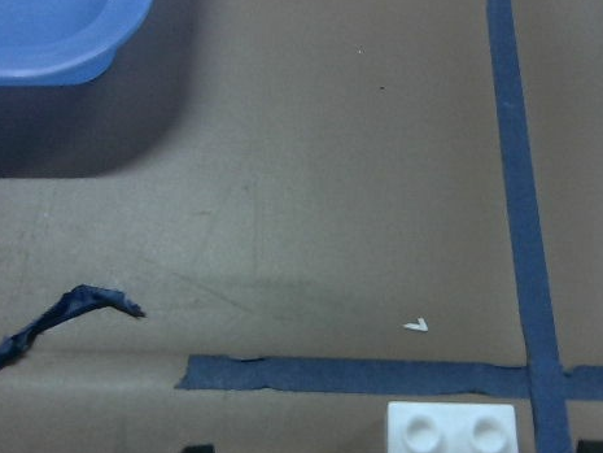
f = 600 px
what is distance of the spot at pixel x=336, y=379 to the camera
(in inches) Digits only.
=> 6.8
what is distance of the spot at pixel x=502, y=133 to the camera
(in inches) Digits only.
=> 8.2
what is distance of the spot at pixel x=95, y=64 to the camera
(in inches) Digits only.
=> 8.2
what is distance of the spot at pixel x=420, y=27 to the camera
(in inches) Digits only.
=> 9.2
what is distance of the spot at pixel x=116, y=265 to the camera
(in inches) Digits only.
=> 7.6
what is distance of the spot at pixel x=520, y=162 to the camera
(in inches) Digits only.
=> 8.0
